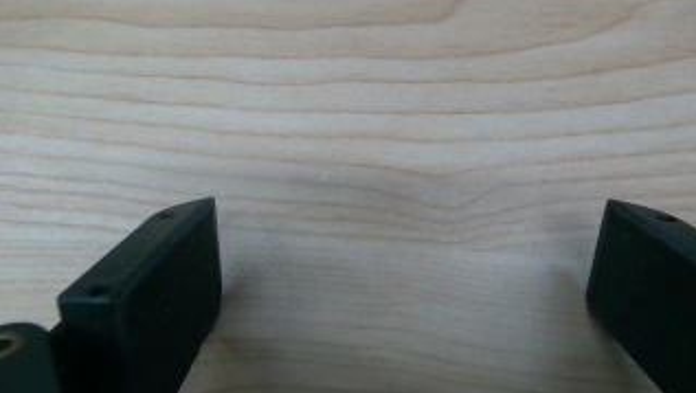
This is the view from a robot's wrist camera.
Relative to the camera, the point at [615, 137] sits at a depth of 120 mm.
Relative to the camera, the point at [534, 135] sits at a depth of 121 mm.
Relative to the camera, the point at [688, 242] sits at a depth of 69 mm.
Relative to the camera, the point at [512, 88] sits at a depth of 129 mm.
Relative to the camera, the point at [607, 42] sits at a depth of 136 mm.
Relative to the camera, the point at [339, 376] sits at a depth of 94 mm.
